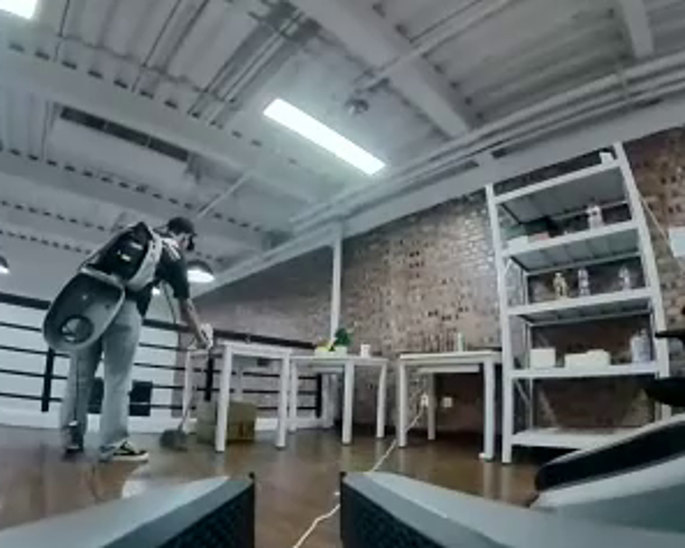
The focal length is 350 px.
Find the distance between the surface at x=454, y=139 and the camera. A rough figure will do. Maybe 3.07 m.
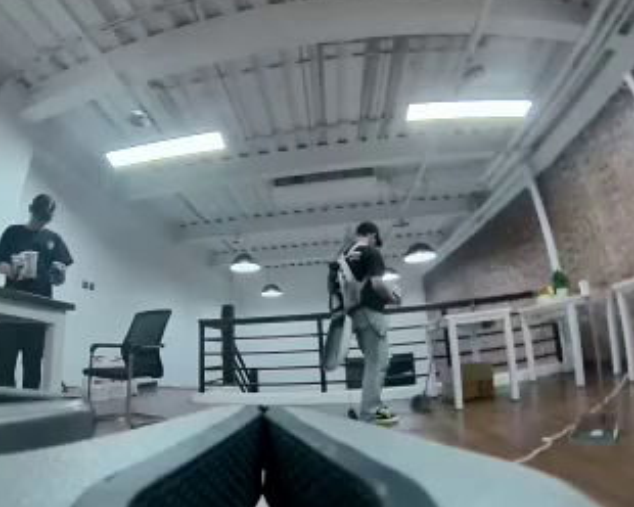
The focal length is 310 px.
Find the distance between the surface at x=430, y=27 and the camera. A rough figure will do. Maybe 1.96 m.
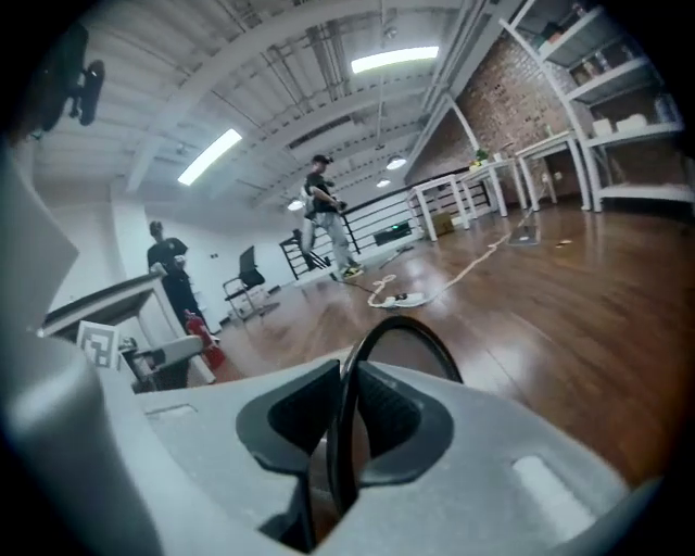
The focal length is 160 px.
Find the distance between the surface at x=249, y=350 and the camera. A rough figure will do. Maybe 1.06 m.
